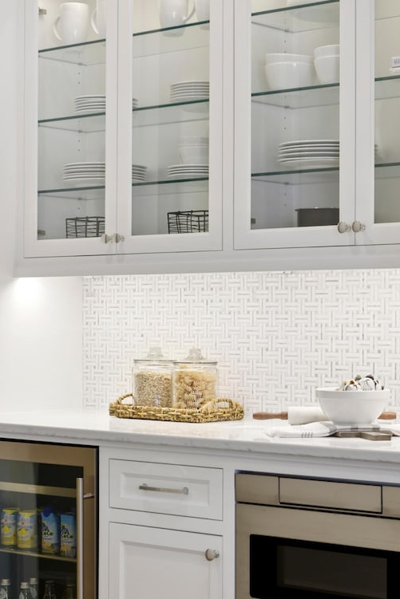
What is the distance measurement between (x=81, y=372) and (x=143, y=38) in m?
1.24

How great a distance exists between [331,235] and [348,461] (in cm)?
66

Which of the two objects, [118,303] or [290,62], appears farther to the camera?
[118,303]

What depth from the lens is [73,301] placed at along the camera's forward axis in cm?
348

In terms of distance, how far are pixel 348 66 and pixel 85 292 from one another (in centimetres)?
140

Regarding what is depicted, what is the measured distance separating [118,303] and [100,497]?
91 centimetres

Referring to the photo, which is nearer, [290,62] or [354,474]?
[354,474]

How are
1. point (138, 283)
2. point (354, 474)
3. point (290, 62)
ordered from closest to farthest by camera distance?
point (354, 474)
point (290, 62)
point (138, 283)

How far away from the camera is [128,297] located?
340 centimetres

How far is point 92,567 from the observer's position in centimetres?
272

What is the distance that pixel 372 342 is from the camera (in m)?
2.89

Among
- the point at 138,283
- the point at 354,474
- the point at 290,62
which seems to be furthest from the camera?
the point at 138,283

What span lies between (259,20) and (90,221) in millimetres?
852

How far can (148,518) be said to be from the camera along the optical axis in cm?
261

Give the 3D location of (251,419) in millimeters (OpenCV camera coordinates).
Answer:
(169, 391, 3050)

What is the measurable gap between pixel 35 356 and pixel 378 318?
1.22 meters

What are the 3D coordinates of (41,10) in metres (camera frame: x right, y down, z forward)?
(-0.55, -1.00, 3.24)

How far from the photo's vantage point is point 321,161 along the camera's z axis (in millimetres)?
2641

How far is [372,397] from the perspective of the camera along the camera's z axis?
8.22 feet

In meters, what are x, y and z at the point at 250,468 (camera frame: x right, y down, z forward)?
(0.13, 0.44, 2.44)

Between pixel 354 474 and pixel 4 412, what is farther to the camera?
pixel 4 412

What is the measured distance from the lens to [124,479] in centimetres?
267

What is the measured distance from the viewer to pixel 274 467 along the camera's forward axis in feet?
7.88
